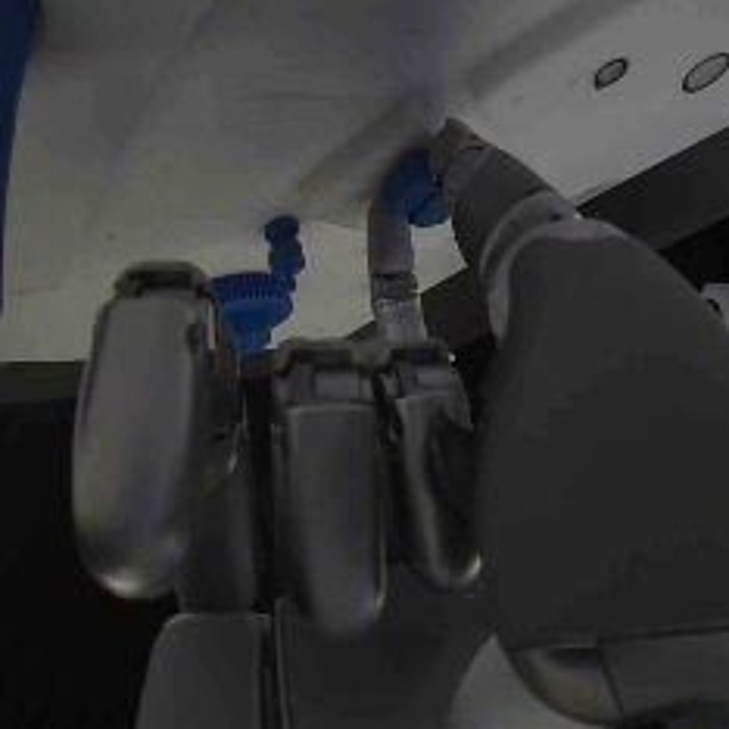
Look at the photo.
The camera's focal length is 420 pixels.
Input: Looking at this photo, what's the depth of point x=272, y=113?
Output: roughly 10.4cm
Input: Is point x=465, y=291 more remote from the camera than point x=643, y=23?
Output: yep
Input: what depth is point x=288, y=85 at
Output: roughly 9.7cm
Input: Estimate the distance from the camera to point x=347, y=129.
Output: roughly 11.8cm
Input: How much distance separates the camera from point x=403, y=113?
Output: roughly 11.3cm
Input: Range to point x=375, y=82?
Output: roughly 10.2cm
Input: I want to know how far point x=375, y=82 is from point x=347, y=129.
Output: roughly 1.8cm
